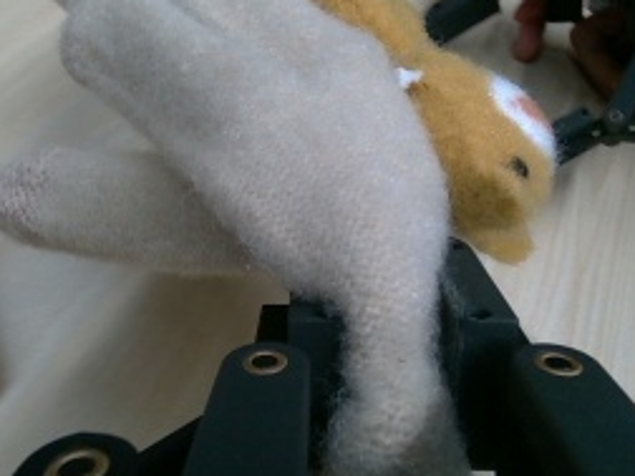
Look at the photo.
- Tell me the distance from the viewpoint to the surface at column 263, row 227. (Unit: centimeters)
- 8.4 centimeters
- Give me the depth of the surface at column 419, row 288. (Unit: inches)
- 3.3 inches
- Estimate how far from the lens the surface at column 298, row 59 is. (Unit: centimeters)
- 9.2 centimeters
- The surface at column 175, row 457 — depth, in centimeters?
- 6.5 centimeters
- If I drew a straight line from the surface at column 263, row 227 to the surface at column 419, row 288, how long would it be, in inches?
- 1.0 inches
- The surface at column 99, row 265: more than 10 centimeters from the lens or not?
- yes
